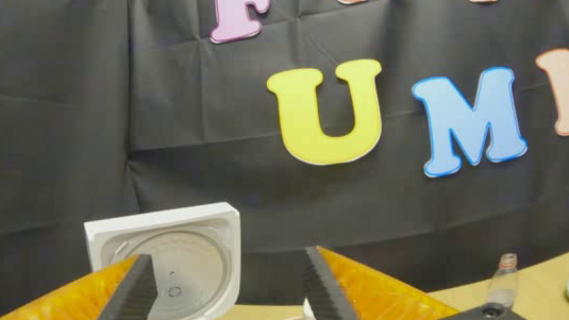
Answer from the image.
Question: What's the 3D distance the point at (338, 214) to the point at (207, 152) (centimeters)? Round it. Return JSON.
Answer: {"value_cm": 48}

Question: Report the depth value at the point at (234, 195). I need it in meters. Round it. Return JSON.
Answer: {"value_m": 1.08}

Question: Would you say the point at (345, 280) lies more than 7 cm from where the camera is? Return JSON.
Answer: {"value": true}

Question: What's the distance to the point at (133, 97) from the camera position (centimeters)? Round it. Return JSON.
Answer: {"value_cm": 120}

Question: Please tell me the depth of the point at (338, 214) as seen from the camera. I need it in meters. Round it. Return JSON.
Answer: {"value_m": 1.01}

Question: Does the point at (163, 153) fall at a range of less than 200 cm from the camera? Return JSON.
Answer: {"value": true}

